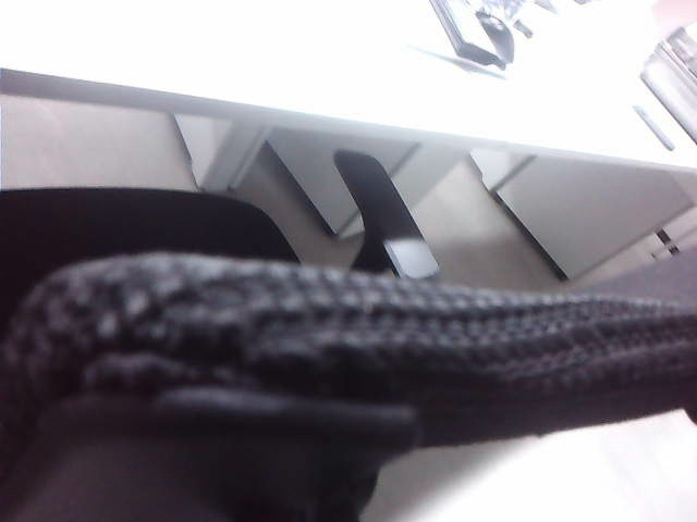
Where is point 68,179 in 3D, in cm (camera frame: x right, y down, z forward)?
(-71.1, -20.2, 122.0)

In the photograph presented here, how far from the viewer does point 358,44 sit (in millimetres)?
639

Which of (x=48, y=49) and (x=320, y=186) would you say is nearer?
(x=48, y=49)

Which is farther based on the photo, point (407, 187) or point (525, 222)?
point (525, 222)

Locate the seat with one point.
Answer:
(132, 224)

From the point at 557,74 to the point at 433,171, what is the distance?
49.5cm

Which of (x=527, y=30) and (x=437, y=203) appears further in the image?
(x=437, y=203)

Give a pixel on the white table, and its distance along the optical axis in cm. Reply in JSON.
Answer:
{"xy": [272, 53], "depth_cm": 51.5}

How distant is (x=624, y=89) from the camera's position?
57.27 inches

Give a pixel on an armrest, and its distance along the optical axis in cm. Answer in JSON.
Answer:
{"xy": [380, 212], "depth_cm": 65.7}

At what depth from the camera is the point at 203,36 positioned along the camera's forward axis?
0.46m

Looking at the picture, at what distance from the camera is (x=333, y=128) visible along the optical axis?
1.728 feet

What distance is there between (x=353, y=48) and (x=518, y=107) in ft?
1.18

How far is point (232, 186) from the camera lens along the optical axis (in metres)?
1.49

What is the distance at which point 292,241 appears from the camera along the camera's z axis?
152.2 centimetres

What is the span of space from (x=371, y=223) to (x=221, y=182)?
0.92 metres

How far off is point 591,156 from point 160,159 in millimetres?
1111

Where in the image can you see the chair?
[380,336]

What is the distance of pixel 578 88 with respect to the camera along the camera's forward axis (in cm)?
115.2

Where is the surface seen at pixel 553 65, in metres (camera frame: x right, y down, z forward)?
(0.450, -0.452, 1.141)

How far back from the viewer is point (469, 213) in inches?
87.36
